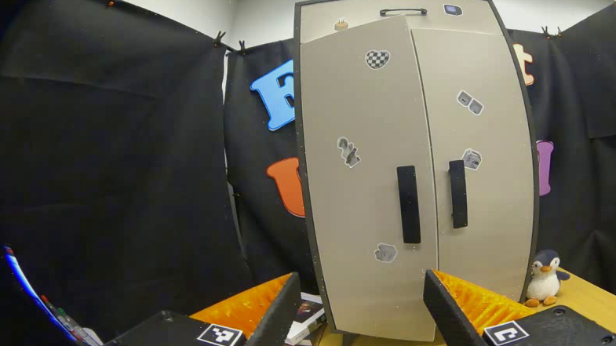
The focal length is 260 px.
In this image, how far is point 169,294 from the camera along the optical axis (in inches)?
29.45

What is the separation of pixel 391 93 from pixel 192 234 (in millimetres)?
923

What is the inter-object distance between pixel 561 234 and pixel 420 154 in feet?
3.272

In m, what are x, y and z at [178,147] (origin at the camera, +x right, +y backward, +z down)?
(-0.517, -0.894, -0.107)

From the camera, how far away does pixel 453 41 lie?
1.120 ft

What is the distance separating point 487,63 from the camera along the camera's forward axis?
0.333 m

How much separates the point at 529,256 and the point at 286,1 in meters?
2.167

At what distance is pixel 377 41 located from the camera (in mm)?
379

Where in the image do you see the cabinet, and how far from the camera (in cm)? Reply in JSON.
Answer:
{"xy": [362, 208], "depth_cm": 42.9}

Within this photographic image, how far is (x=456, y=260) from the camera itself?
358 millimetres

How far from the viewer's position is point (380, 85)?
1.266 feet

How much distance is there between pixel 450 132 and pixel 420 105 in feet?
0.232

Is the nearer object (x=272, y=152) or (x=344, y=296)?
(x=344, y=296)

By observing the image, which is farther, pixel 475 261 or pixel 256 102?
pixel 256 102

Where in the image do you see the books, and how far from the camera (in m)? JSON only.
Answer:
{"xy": [303, 329], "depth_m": 0.583}

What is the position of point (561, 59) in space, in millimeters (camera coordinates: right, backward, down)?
(1086, -556, -588)

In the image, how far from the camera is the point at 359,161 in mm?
424

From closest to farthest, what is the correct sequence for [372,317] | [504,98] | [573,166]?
[504,98], [372,317], [573,166]

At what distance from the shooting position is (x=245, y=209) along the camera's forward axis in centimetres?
116.7
